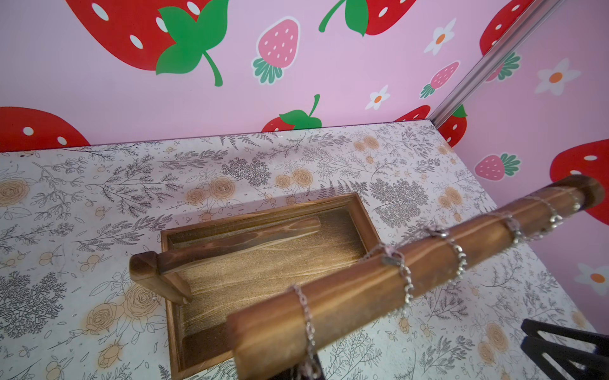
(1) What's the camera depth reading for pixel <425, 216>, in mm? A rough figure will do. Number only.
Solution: 423
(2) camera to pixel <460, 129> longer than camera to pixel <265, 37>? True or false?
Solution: True
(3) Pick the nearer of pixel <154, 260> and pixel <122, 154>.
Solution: pixel <154, 260>
